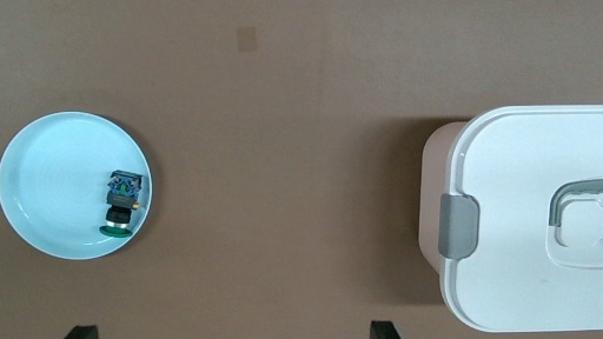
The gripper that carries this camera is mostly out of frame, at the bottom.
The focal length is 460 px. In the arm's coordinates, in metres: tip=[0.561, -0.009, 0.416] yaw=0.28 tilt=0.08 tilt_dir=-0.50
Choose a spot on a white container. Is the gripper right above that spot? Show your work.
White container: pixel (530, 197)
Where the gripper would land: (239, 159)
Error right in the picture ~ 0.287 m
Error up in the picture ~ -0.022 m
Picture right, in the arm's axes = (cos(yaw), sin(yaw)) = (cos(0.28), sin(0.28)) = (0.961, 0.276)
Picture up, in the arm's axes = (-sin(yaw), cos(yaw)) = (-0.276, 0.961)
Move = error right * picture right + error up * picture up = 0.287 * (0.961, 0.276) + (-0.022) * (-0.276, 0.961) = (0.282, 0.058) m
Goal = tip + move = (0.561, -0.009) + (0.282, 0.058) = (0.843, 0.049) m
Distance to move = sqrt(0.282**2 + 0.058**2) = 0.288 m
Lined up (within 0.02 m)? 0.288 >= 0.02, so no
